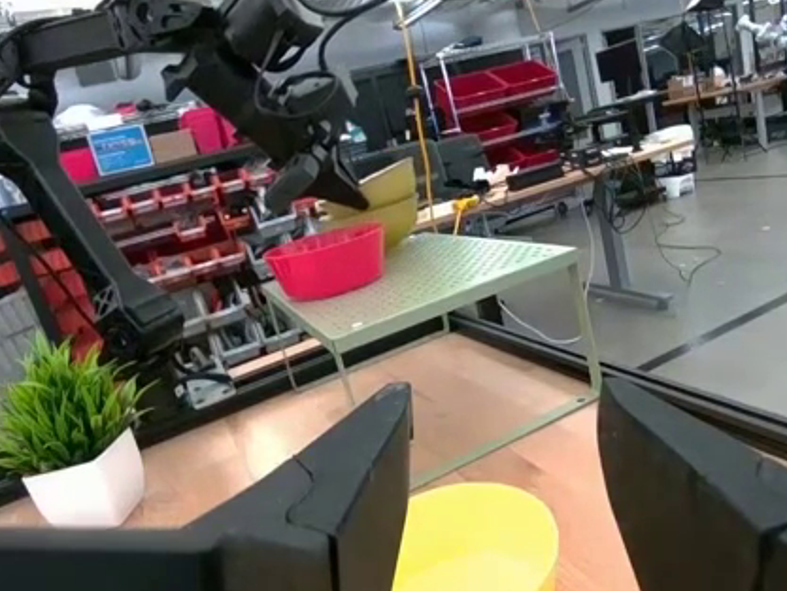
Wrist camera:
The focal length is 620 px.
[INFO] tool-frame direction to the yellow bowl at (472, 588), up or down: down
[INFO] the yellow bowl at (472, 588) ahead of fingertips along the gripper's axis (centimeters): 17.3
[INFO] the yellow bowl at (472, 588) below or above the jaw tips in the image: below
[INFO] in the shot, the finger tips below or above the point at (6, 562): above
